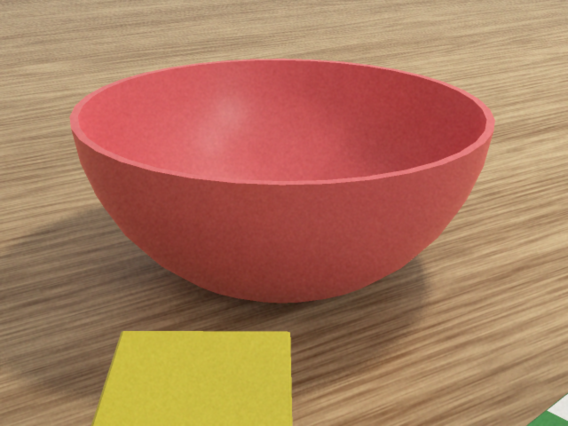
- Give me the depth of the bowl at [281, 144]. No need to be exact. Don't use digits.
- forty centimetres
- Estimate the camera's range to the spot at pixel [63, 392]. No need to be exact. Don't use digits.
- twenty-seven centimetres
- Find the distance between the spot at pixel [145, 168] and the camera. No need to be exact. Don't use digits.
- twenty-six centimetres
- What depth would a depth sensor at the camera report for the spot at pixel [402, 242]? No need to be exact. Don't use digits.
- twenty-eight centimetres
- What distance separates the spot at pixel [203, 262] from the camera? No need to be exact. Don't use digits.
- twenty-eight centimetres
